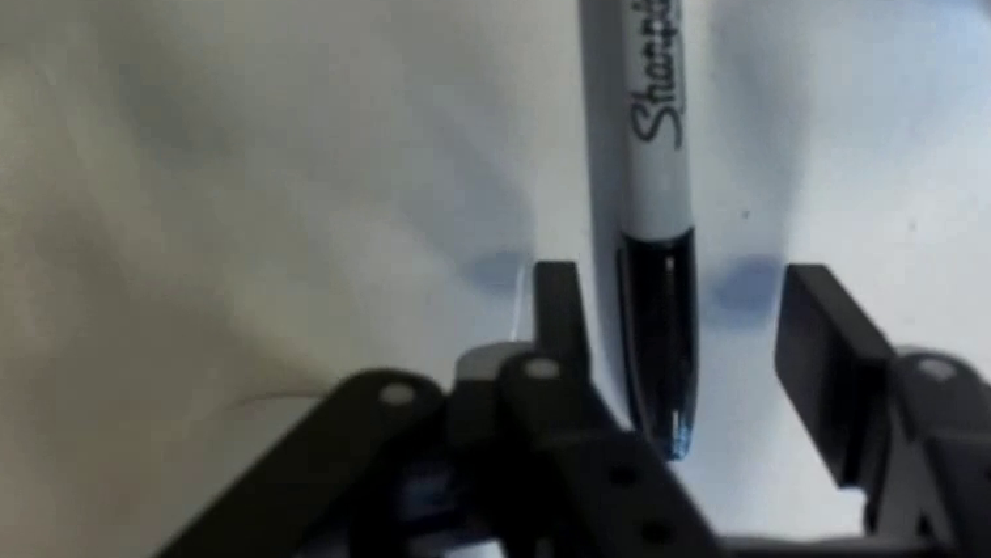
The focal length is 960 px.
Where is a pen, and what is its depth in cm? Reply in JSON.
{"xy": [656, 258], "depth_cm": 16.4}
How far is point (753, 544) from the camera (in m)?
0.10
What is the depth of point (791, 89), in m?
0.16
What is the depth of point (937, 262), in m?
0.17
